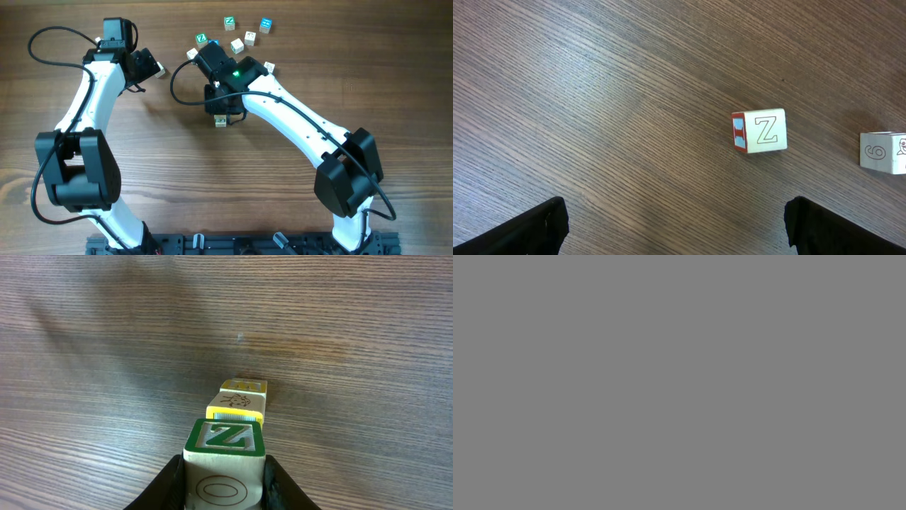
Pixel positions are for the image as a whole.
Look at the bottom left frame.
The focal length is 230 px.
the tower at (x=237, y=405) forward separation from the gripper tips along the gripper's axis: 3cm
